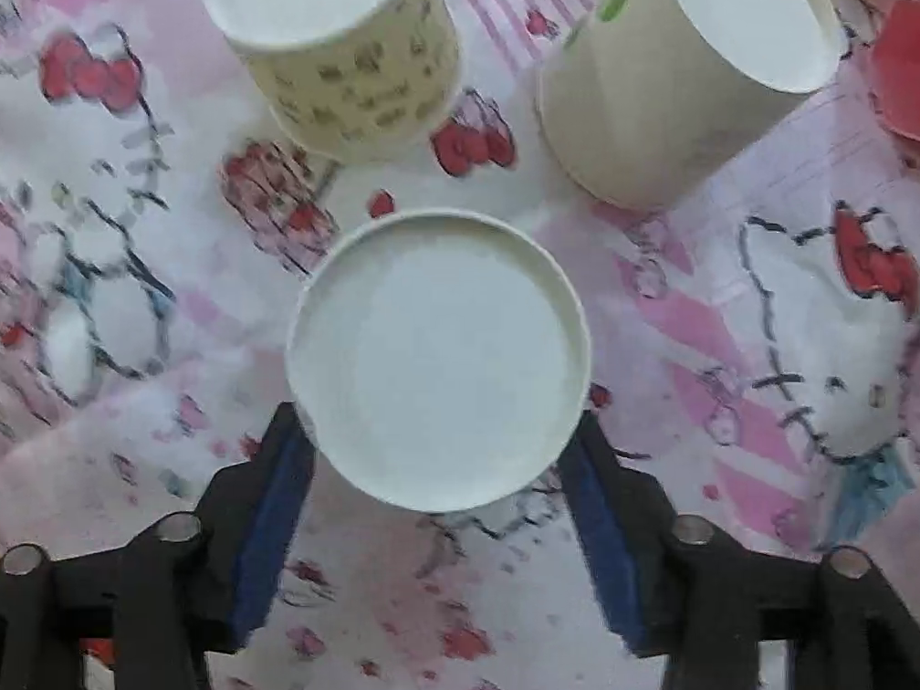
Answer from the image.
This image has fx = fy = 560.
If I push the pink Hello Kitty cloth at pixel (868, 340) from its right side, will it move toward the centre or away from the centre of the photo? toward the centre
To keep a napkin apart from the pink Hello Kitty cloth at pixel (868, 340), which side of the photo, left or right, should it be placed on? left
